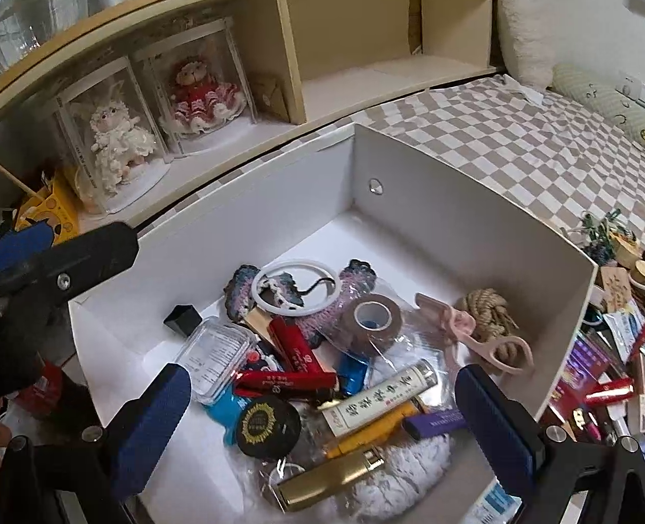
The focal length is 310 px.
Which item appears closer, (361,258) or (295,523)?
(295,523)

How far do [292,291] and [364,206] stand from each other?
13.8cm

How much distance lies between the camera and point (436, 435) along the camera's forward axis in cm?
18.0

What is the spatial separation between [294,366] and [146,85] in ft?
1.54

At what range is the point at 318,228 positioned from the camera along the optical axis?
1.181 feet

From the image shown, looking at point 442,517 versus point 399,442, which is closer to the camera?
point 442,517

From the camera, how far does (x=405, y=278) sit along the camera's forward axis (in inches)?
12.26

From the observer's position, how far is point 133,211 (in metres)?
0.40

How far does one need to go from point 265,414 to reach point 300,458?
4.1 cm

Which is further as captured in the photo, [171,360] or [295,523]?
[171,360]

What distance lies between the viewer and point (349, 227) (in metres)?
0.36

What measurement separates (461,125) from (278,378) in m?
0.56

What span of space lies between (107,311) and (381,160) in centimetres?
28.9

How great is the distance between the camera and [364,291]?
0.950 ft

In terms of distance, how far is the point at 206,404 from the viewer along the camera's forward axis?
215 mm

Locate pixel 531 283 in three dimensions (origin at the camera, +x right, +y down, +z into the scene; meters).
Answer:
(0.180, 0.016, 0.227)

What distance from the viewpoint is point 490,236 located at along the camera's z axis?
24.3cm

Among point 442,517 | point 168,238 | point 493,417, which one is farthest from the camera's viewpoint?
point 168,238

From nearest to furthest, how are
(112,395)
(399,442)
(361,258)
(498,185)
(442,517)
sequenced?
(442,517)
(112,395)
(399,442)
(361,258)
(498,185)

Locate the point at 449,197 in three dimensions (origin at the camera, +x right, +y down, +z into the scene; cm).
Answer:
(11.3, -5.9, 25.9)

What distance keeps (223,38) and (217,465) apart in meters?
0.56

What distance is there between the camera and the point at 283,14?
0.35m

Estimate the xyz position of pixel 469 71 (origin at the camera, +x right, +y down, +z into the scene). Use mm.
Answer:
(423, -558, 713)
